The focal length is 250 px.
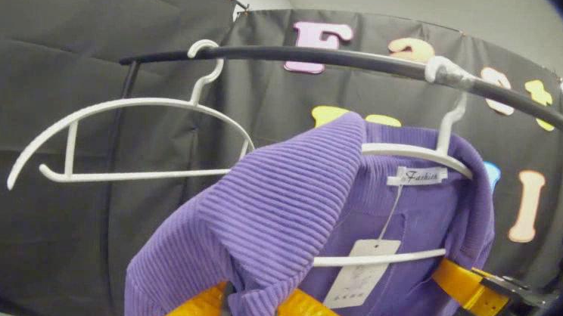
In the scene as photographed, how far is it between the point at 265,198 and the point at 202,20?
1.263m

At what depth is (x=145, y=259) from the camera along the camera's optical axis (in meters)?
0.114

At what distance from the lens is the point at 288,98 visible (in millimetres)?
978

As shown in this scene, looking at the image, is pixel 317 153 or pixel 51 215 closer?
pixel 317 153

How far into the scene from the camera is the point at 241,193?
110 mm

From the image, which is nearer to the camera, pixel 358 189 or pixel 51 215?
pixel 358 189

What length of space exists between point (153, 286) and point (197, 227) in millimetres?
58

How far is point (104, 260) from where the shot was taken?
37.2cm

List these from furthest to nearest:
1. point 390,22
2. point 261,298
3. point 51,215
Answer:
point 390,22 → point 51,215 → point 261,298

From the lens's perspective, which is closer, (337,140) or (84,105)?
(337,140)

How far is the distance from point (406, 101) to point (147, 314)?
1018 mm

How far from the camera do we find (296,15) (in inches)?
41.84

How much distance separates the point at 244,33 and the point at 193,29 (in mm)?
272

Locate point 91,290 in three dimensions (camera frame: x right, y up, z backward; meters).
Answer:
(-0.835, -0.713, -0.681)

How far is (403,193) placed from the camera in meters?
0.179

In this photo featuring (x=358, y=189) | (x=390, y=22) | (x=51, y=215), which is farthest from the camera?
(x=390, y=22)

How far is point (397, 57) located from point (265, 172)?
1.080m

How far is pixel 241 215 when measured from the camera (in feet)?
0.343

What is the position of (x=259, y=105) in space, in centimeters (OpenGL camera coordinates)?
(-8.7, 25.3, -99.9)

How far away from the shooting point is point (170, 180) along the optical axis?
966mm

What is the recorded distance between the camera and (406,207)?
181 millimetres

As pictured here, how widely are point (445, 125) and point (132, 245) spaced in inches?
44.24

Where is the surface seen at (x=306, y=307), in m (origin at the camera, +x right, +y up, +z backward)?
(0.016, -0.081, -0.095)
